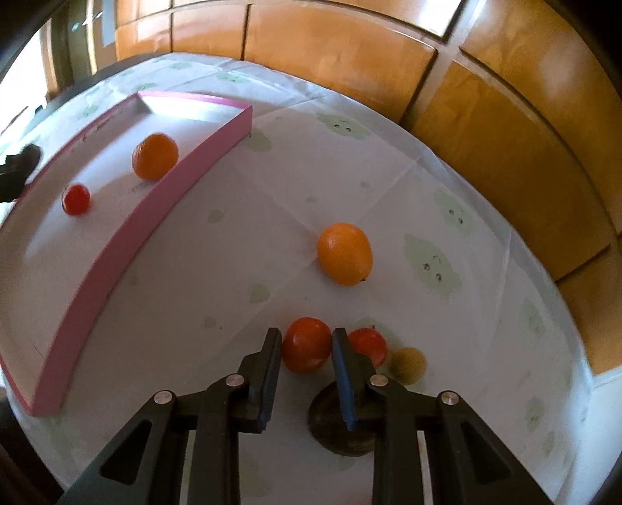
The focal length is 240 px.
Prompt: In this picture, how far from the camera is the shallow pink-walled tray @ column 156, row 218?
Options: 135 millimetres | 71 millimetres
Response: 135 millimetres

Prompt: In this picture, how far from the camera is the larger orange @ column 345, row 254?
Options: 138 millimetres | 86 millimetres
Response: 138 millimetres

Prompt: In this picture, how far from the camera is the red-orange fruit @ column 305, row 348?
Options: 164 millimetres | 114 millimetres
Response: 114 millimetres

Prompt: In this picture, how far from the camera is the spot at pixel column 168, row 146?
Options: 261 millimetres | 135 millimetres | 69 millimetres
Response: 135 millimetres

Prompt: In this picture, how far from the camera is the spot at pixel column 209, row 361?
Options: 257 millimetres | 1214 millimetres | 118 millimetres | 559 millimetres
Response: 118 millimetres

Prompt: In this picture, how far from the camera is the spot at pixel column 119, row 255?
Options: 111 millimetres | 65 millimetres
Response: 111 millimetres

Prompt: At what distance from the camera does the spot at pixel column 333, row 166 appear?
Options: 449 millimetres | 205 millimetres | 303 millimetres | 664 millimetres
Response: 205 millimetres

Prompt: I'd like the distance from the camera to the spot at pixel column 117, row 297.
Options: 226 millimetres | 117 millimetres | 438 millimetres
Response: 117 millimetres

